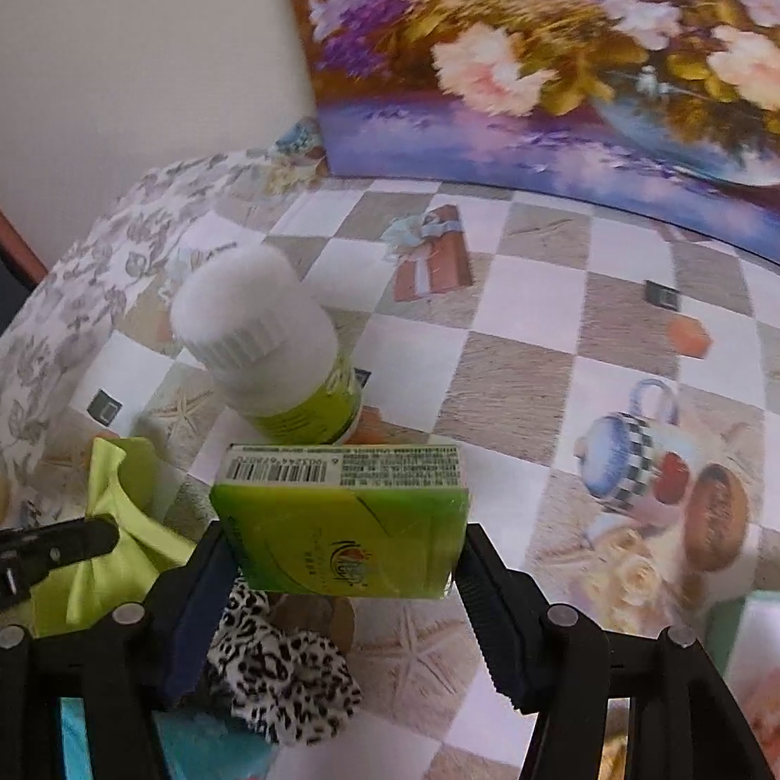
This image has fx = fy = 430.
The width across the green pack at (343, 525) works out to 2.4 in.
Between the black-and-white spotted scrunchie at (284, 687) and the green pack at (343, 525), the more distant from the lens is the black-and-white spotted scrunchie.
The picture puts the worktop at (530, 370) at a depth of 8.2 in.
